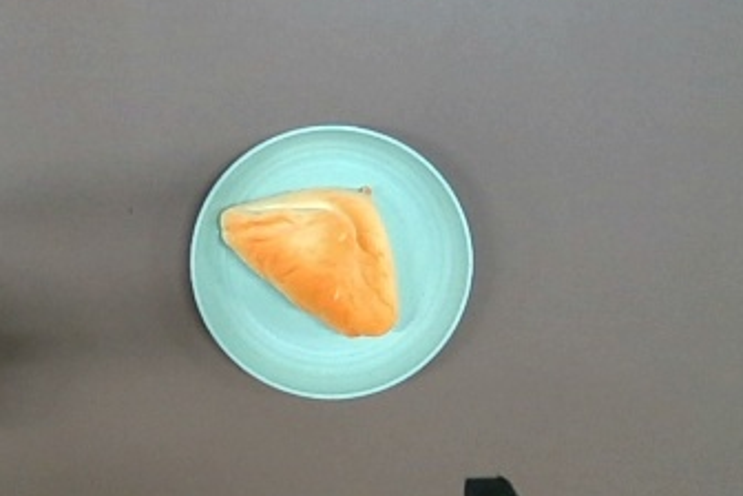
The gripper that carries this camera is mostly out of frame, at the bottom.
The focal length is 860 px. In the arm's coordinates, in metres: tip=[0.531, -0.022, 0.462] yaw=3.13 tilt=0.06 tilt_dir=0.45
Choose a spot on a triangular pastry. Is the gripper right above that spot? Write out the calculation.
Triangular pastry: pixel (315, 262)
Spot straight below the gripper: (298, 155)
Gap right in the image ≈ 0.012 m
Gap up in the image ≈ -0.070 m
Image right, in the arm's axes = (cos(yaw), sin(yaw)) = (cos(3.13), sin(3.13)) = (-1.000, 0.012)
Image up, in the arm's axes = (-sin(yaw), cos(yaw)) = (-0.012, -1.000)
Move = gap right * image right + gap up * image up = 0.012 * (-1.000, 0.012) + (-0.070) * (-0.012, -1.000) = (-0.011, 0.070) m
Goal = tip + move = (0.531, -0.022) + (-0.011, 0.070) = (0.520, 0.048) m
Distance to move = sqrt((-0.011)^2 + 0.070^2) = 0.071 m
Lined up (within 0.02 m)? 0.071 >= 0.02, so no
